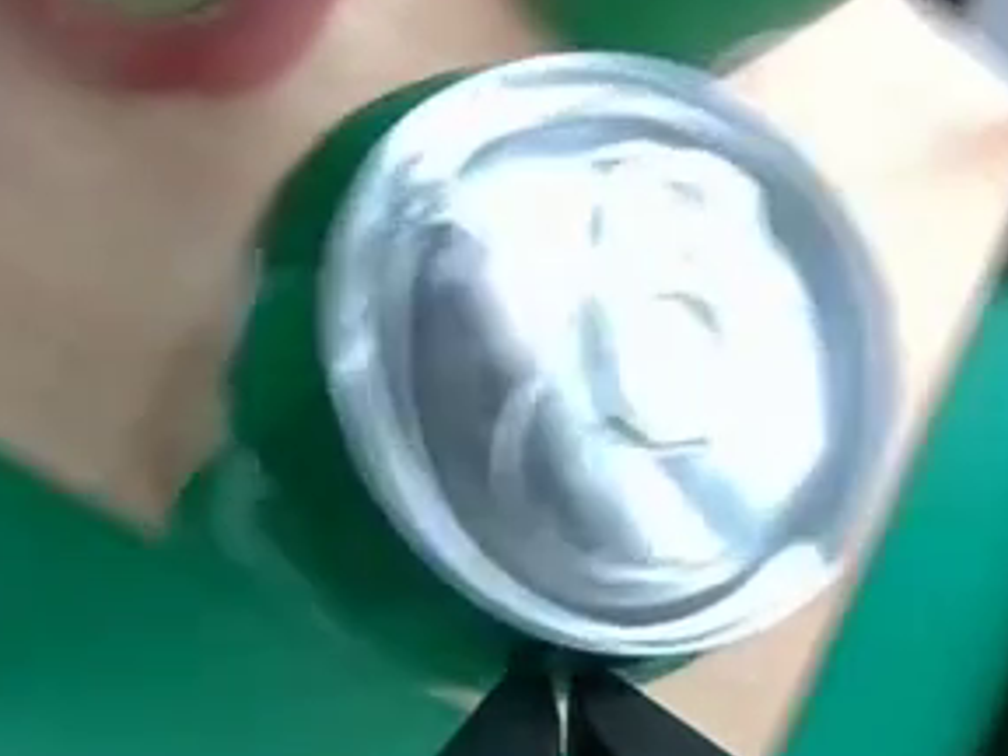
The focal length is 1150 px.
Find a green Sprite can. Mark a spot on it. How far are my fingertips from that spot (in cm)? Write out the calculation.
Where the fingertips would meet: pixel (582, 732), depth ≈ 10.9 cm
Green Sprite can: pixel (561, 383), depth ≈ 10.0 cm
Ahead = object depth - fingertip depth = 10.0 - 10.9 = -0.9 cm
Right of the fingertips ≈ -0.3 cm
Down from the fingertips ≈ -3.2 cm
Straight-line distance = √(ahead² + right² + down²) = √((-0.9)² + (-0.3)² + (-3.2)²) = 3.3 cm
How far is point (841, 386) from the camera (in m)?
0.112
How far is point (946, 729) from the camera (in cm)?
32.8
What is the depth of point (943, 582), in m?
0.328
